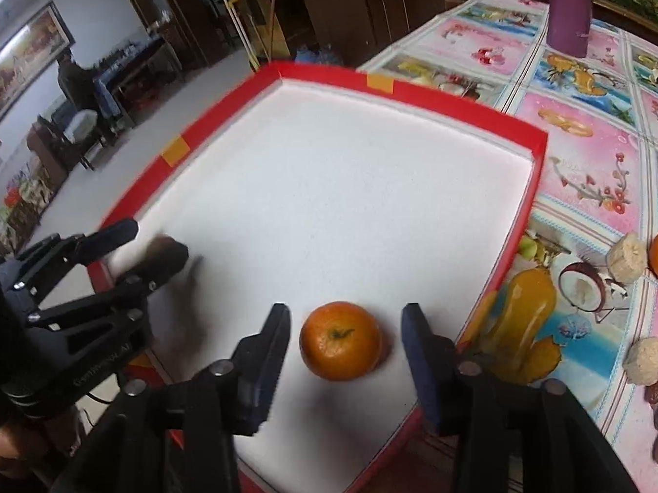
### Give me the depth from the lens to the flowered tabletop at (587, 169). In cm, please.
16

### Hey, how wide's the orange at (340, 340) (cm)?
4

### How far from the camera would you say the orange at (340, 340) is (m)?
0.11

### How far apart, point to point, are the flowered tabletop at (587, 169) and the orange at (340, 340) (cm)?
21

